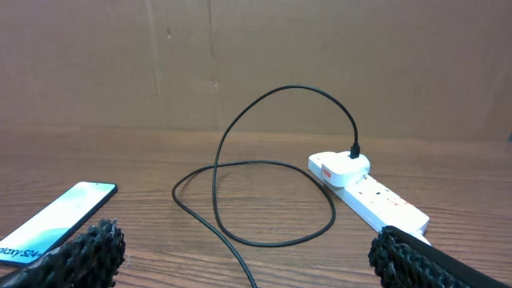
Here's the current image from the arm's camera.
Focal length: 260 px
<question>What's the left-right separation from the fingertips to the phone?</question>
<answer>Maybe 273 millimetres to the left.</answer>
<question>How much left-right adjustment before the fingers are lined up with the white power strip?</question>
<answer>Maybe 166 millimetres to the right.</answer>
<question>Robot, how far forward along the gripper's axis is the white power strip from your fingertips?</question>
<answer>207 millimetres.</answer>
